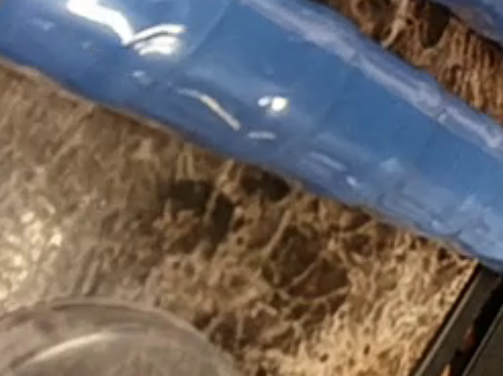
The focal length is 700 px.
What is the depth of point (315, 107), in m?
0.094
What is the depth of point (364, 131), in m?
0.100
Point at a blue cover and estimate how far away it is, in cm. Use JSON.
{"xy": [129, 7], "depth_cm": 7.5}
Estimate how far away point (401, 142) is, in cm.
10.6
